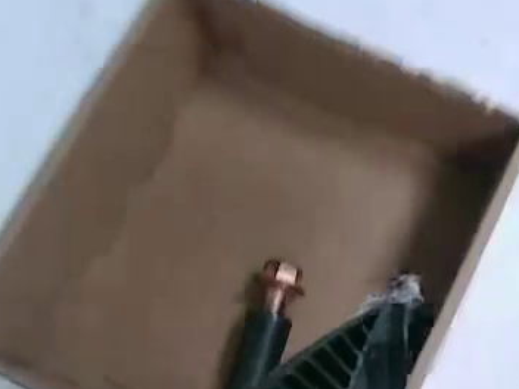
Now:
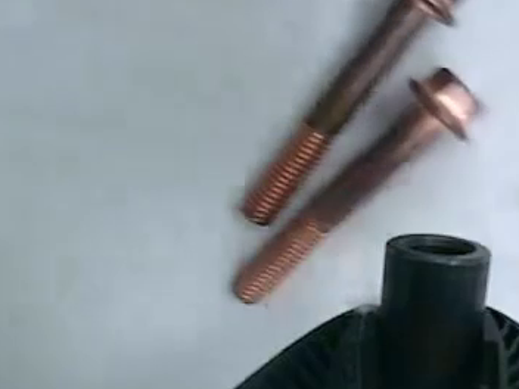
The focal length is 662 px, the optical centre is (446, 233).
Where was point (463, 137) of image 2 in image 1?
out of view
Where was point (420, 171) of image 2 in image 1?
out of view
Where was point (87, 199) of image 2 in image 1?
out of view
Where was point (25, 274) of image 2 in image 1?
out of view
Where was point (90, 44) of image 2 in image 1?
out of view
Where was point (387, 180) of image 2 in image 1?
out of view
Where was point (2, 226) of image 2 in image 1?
out of view
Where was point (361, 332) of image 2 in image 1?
on the gripper
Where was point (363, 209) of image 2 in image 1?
out of view
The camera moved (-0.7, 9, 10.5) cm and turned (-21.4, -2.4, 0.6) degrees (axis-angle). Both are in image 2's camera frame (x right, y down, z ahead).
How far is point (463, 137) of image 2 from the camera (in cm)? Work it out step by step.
In image 1: out of view, so can't triangulate
Depth ≈ 15.4 cm
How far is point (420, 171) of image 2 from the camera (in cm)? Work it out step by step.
In image 1: out of view, so can't triangulate
Depth ≈ 16.5 cm
